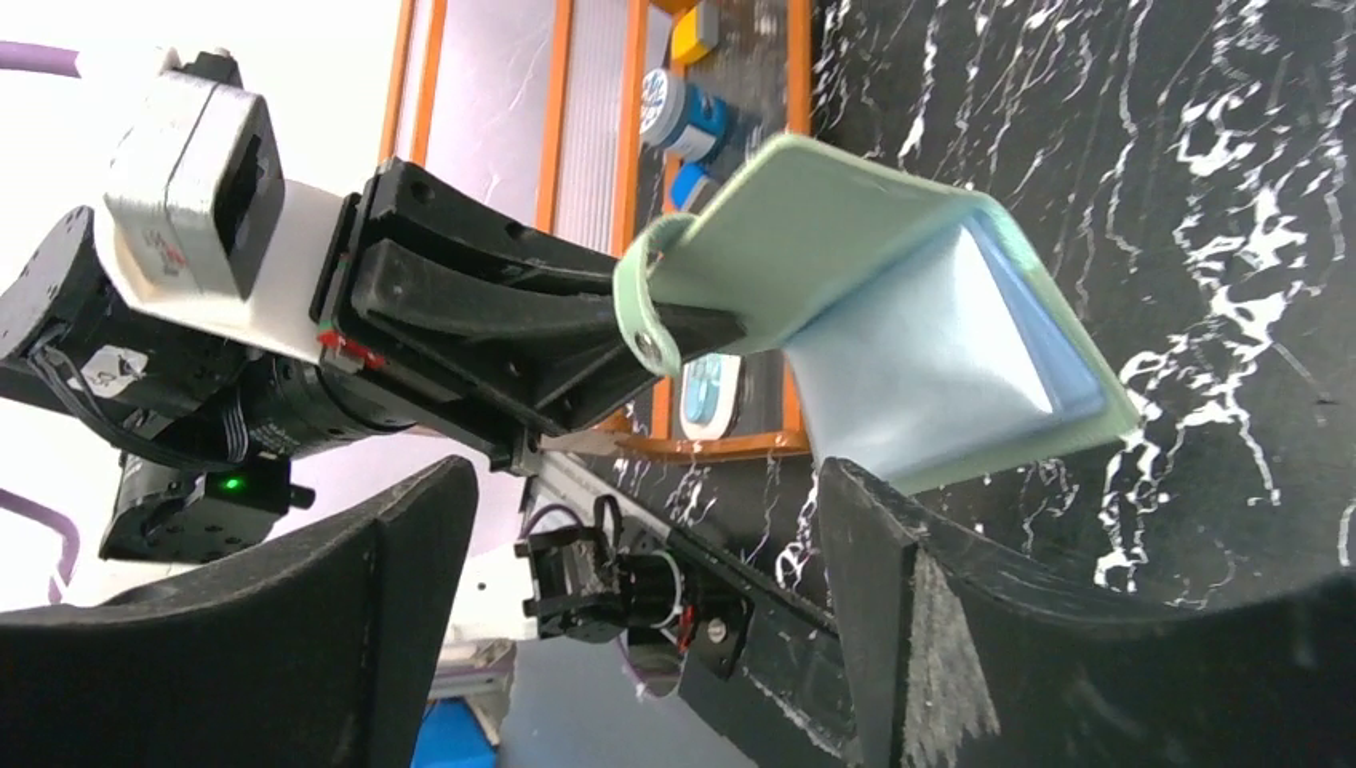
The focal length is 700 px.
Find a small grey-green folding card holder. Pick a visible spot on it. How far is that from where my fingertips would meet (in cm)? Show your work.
Where the fingertips would meet: pixel (642, 473), depth ≈ 14.9 cm
Small grey-green folding card holder: pixel (873, 271), depth ≈ 22.3 cm
Ahead = object depth − fingertip depth = 22.3 − 14.9 = 7.4 cm
Right of the fingertips ≈ 7.0 cm
Down from the fingertips ≈ -5.6 cm
Straight-line distance = √(ahead² + right² + down²) = √(7.4² + 7.0² + (-5.6)²) = 11.6 cm
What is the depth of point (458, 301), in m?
0.21
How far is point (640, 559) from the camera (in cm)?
59.1
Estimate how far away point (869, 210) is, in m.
0.19
